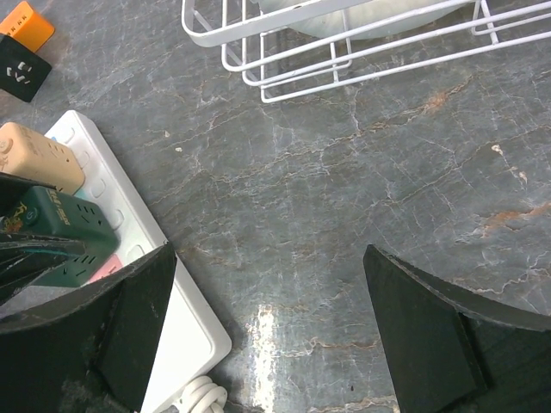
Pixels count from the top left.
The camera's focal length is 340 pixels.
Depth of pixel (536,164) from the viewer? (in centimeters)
22.1 cm
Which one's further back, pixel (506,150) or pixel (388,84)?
pixel (388,84)
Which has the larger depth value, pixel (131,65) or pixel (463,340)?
pixel (131,65)
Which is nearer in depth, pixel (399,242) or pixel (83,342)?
pixel (83,342)
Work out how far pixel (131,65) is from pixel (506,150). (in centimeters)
38.5 cm
